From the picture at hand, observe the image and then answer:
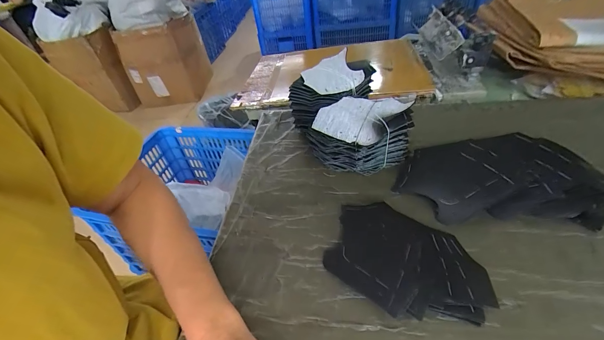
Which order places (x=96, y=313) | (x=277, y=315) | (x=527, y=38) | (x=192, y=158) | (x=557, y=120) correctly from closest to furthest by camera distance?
(x=96, y=313)
(x=277, y=315)
(x=557, y=120)
(x=527, y=38)
(x=192, y=158)

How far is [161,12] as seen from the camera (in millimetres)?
2096

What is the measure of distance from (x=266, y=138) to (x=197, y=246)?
0.901 feet

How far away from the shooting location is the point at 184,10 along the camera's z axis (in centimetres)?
225.7

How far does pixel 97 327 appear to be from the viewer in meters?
0.211

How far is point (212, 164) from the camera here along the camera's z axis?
1.069 m

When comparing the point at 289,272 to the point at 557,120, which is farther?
the point at 557,120

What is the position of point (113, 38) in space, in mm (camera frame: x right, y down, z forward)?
(-1351, -945, 2040)

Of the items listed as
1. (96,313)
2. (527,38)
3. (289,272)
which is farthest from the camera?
(527,38)

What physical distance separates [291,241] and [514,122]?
1.478 ft

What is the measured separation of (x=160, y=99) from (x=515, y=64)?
2.353 meters

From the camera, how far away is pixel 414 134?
517mm

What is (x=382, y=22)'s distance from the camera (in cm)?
234.3

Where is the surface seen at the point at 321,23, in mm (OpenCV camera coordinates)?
(153, -1155, 2246)

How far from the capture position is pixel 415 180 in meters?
0.414

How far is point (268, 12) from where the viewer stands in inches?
85.03

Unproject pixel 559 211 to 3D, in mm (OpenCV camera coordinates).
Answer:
(318, 52, 352)

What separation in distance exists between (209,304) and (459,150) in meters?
0.373

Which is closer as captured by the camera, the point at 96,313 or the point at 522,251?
the point at 96,313

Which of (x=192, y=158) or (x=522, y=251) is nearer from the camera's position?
(x=522, y=251)

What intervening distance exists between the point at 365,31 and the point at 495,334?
96.46 inches

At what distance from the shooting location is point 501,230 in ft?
1.186

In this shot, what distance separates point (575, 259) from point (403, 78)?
1.883 ft
